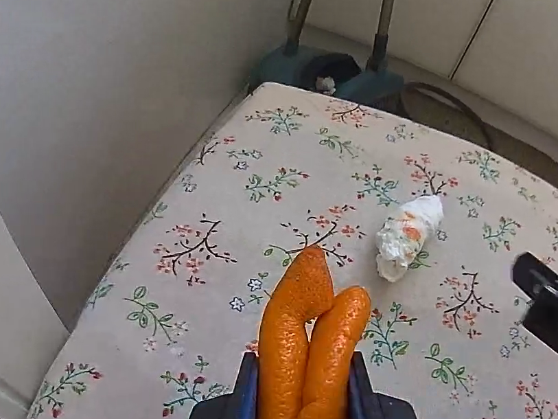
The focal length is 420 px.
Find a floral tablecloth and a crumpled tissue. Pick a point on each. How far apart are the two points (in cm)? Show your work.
Floral tablecloth: at (450, 363), depth: about 27.9 cm
Crumpled tissue: at (409, 237), depth: about 28.4 cm
Gap in the image plane: about 9.3 cm
Depth gap = 28.4 - 27.9 = 0.5 cm
Total distance = sqrt(gap in the image plane^2 + depth gap^2) = sqrt(9.3^2 + 0.5^2) = 9.3 cm
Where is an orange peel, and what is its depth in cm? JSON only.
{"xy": [301, 398], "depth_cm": 10.2}
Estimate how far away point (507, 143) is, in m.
0.918
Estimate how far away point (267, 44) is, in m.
0.751
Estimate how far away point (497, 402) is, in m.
0.271
